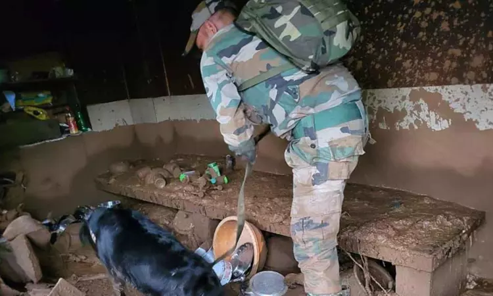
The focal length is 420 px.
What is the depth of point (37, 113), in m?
3.559
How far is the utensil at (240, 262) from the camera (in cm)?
253.1
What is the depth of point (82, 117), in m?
3.854
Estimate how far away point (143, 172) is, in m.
3.595
